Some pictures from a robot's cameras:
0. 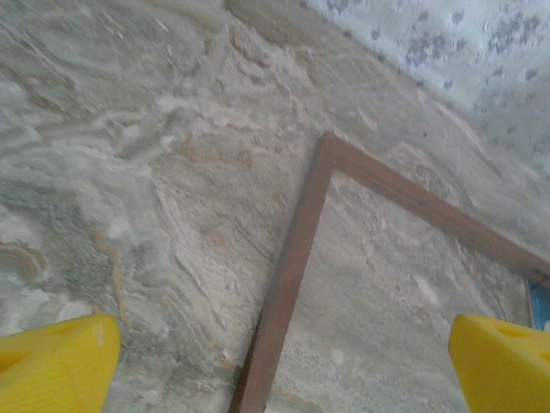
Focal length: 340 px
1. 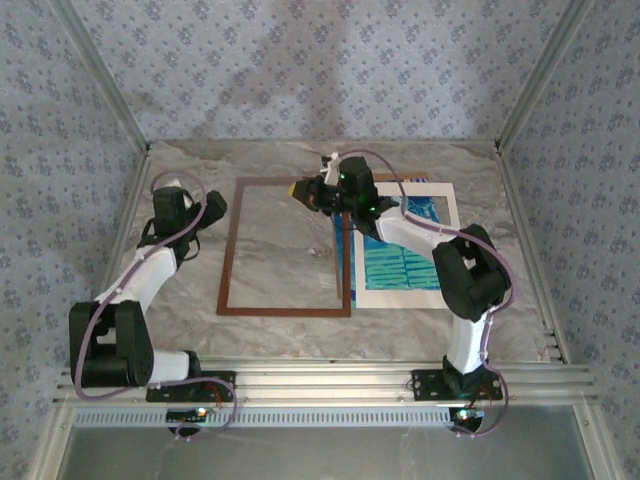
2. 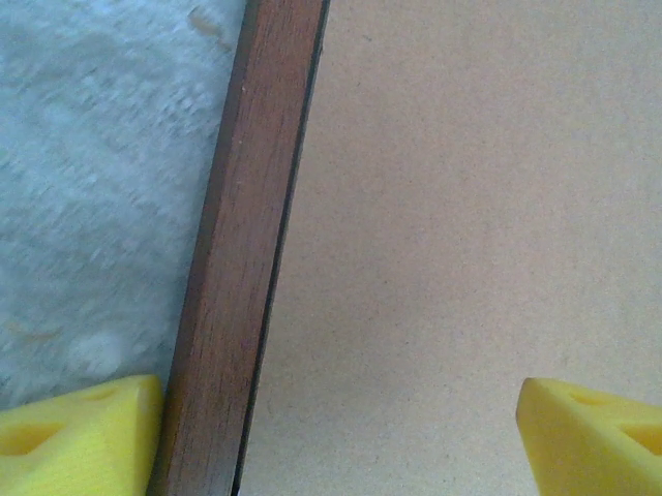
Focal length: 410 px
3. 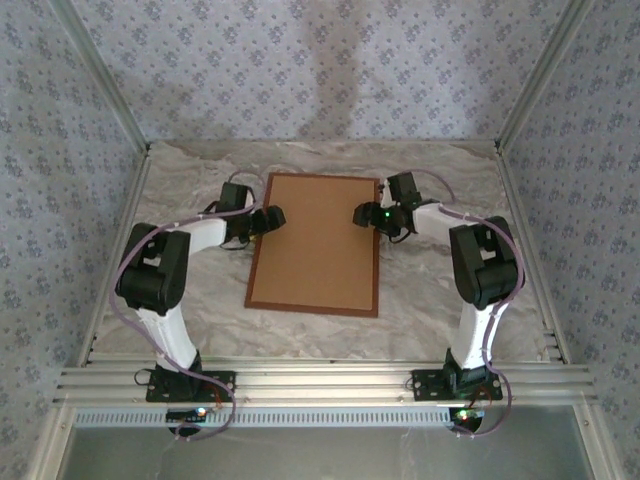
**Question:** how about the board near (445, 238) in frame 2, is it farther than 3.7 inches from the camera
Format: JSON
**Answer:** {"estimate": true}

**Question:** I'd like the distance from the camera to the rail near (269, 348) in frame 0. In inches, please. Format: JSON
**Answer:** {"estimate_in": 8.9}

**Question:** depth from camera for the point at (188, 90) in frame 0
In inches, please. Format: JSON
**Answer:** {"estimate_in": 10.9}

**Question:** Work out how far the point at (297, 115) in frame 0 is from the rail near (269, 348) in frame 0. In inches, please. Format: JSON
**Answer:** {"estimate_in": 8.0}

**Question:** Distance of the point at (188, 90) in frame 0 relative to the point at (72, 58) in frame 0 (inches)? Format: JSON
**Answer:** {"estimate_in": 3.3}

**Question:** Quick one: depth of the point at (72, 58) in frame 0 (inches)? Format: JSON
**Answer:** {"estimate_in": 9.6}

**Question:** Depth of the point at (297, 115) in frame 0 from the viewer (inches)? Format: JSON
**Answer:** {"estimate_in": 12.5}

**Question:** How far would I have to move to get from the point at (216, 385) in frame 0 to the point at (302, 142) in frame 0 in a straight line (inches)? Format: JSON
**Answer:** {"estimate_in": 8.1}

